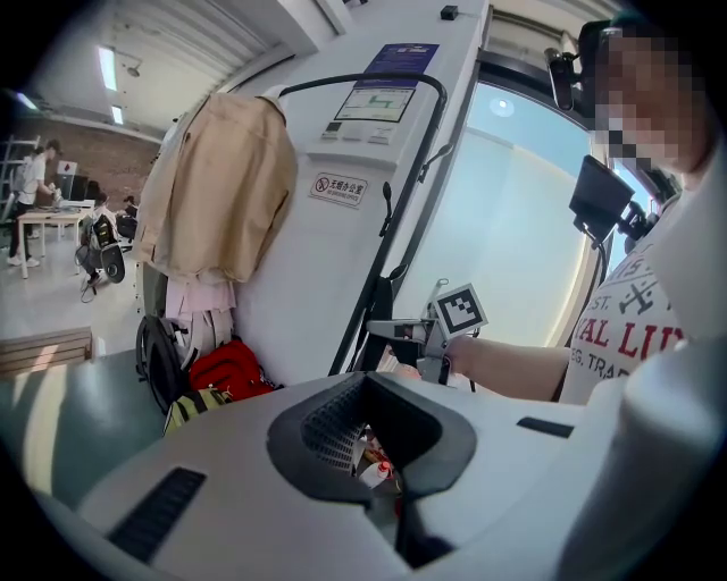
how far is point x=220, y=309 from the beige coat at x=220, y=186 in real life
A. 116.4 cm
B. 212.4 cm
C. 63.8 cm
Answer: C.
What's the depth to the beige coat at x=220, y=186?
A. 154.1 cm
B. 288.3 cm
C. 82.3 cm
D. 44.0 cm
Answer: D.
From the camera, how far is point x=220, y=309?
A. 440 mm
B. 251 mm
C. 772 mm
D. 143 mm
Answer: C.
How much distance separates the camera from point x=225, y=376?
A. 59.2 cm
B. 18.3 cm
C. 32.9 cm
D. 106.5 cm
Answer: A.
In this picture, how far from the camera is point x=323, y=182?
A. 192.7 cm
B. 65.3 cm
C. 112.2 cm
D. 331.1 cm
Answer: B.
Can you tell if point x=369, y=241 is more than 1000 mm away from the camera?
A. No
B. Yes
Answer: A.
